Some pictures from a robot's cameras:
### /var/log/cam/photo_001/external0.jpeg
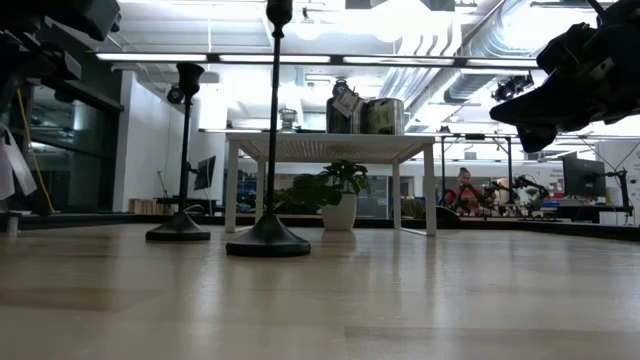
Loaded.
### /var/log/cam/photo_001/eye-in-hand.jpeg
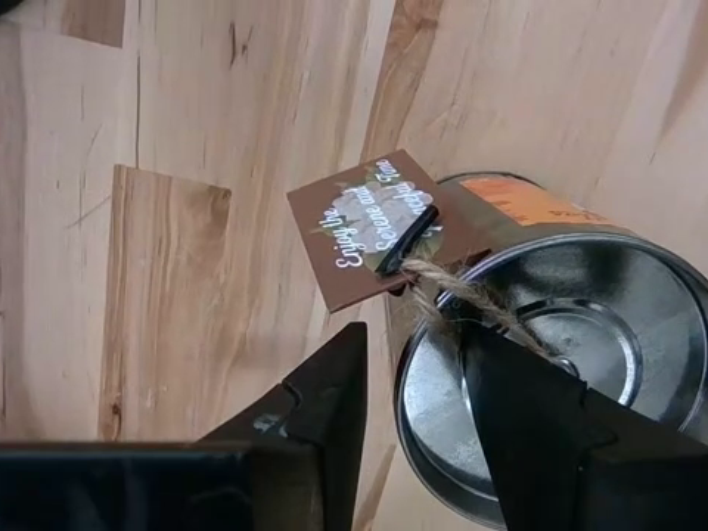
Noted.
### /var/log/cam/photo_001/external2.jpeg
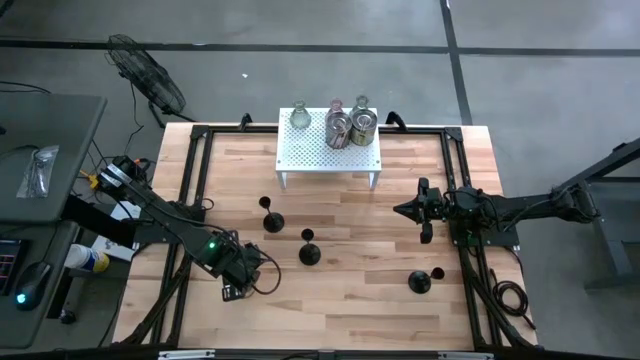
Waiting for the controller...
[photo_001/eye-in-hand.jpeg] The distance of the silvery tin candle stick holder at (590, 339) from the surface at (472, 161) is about 8.0 cm.
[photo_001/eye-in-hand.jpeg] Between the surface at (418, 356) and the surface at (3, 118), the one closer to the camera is the surface at (418, 356).
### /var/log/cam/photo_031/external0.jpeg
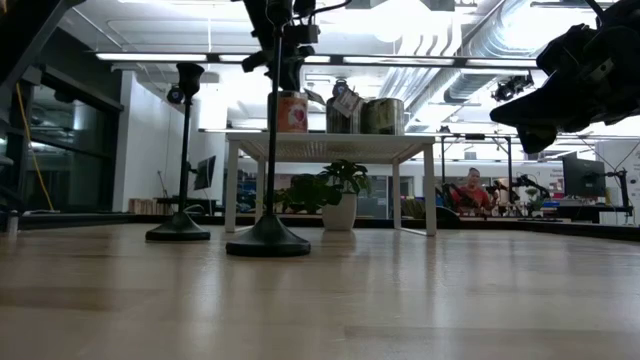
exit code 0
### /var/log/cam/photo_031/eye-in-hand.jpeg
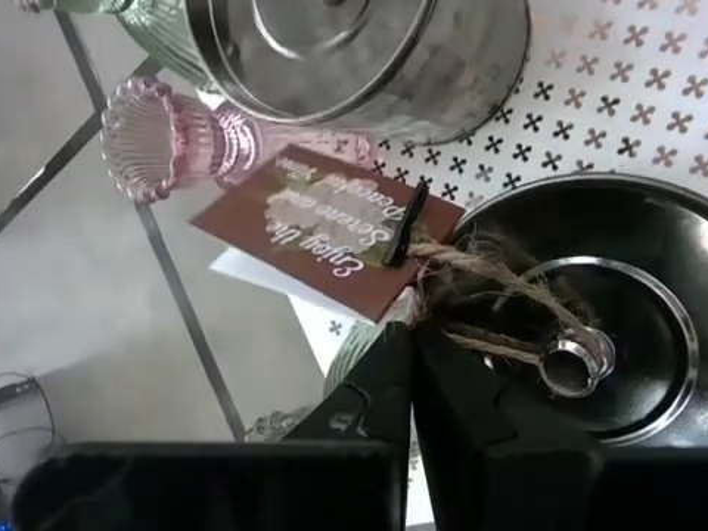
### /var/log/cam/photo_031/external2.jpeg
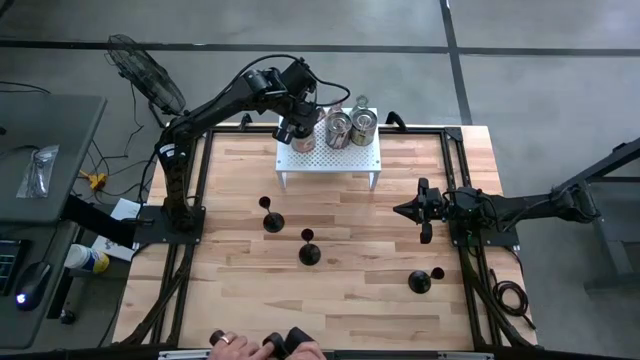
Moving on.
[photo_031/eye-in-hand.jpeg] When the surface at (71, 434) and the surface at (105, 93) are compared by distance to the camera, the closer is the surface at (105, 93).
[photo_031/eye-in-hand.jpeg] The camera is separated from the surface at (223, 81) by 12.5 cm.
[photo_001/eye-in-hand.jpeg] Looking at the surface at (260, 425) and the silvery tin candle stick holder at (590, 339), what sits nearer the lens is the surface at (260, 425).
